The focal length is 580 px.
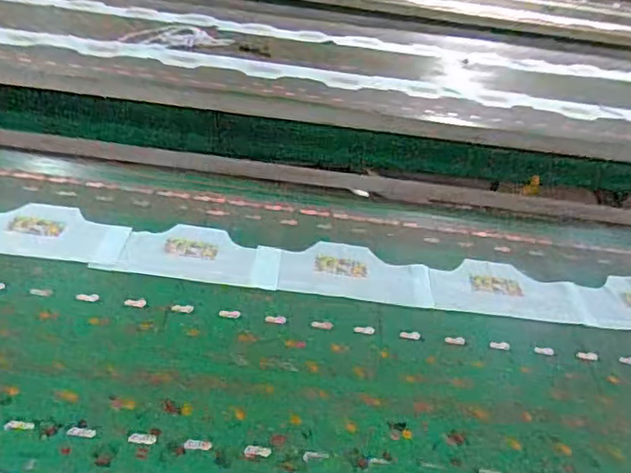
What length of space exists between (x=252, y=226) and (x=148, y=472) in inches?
21.77

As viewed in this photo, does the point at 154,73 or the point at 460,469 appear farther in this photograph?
the point at 154,73

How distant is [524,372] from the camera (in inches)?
35.77

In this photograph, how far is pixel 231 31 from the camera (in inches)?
88.04

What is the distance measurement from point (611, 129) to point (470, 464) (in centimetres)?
147.6

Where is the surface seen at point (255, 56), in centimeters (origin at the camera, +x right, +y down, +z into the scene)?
(-21.7, -65.3, 211.3)

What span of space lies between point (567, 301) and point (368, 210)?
44.4cm

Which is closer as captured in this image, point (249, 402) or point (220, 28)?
point (249, 402)

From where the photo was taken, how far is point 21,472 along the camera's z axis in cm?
69.3

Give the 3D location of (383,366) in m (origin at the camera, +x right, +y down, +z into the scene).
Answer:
(0.105, 0.203, 0.904)

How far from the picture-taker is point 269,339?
3.009 feet

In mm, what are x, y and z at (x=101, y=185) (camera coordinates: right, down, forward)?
(-447, -107, 1225)

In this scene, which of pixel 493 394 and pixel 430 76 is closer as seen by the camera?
pixel 493 394

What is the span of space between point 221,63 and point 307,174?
0.707 meters

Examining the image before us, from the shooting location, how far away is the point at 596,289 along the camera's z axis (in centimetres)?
113.0

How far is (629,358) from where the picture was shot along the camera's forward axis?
971 mm

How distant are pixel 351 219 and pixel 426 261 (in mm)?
191

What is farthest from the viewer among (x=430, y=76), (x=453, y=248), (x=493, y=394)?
(x=430, y=76)

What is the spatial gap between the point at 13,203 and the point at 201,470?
698 millimetres

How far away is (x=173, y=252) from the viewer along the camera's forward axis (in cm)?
107.0

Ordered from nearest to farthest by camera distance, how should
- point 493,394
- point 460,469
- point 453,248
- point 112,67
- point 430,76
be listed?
point 460,469
point 493,394
point 453,248
point 112,67
point 430,76

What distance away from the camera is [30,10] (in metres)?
2.335

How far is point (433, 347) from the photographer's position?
0.946 meters
